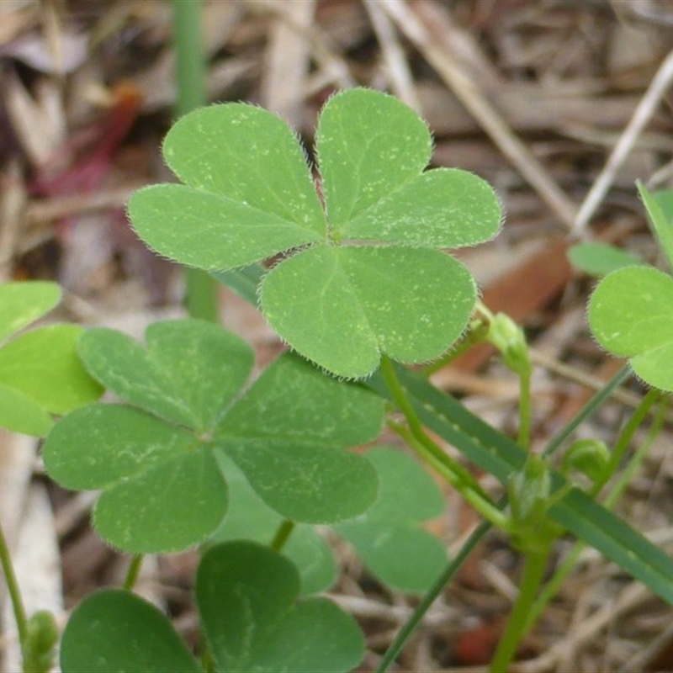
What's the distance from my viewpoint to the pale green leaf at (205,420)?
~3.9 in.
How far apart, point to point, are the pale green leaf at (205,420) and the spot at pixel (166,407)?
~0.1 in.
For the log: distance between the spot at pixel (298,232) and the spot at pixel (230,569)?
~0.8 in.
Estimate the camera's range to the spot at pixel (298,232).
~3.6 in.
